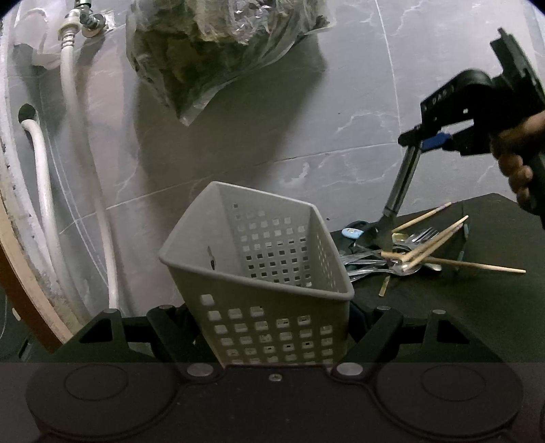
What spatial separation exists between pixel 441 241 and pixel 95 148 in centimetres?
58.2

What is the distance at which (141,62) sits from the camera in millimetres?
170

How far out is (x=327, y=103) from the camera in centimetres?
35.2

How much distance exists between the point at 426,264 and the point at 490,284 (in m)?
0.10

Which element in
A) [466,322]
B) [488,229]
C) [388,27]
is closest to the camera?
[466,322]

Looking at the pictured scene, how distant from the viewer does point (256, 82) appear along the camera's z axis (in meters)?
0.33

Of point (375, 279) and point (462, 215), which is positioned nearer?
point (375, 279)

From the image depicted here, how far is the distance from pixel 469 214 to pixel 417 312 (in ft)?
0.99

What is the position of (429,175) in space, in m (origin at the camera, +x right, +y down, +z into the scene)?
(0.300, -0.112, 0.424)

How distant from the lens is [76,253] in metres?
0.36

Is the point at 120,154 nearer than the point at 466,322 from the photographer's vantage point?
No

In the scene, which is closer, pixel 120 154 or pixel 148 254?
pixel 120 154

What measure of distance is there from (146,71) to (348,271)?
0.33m

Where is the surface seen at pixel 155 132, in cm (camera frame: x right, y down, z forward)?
(-18.3, -15.4, 33.7)

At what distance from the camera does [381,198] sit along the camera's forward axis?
0.43m

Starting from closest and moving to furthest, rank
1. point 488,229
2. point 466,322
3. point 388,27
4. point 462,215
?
point 466,322
point 388,27
point 488,229
point 462,215

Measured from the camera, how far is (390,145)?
392 millimetres

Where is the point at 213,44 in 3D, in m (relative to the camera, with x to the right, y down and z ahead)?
(-0.056, -0.171, 0.180)

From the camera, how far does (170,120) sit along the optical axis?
1.095 ft

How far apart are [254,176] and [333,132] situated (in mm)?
144

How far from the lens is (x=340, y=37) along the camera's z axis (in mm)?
304

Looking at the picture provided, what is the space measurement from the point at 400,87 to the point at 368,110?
8.2 cm

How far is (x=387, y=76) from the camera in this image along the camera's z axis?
33.7cm
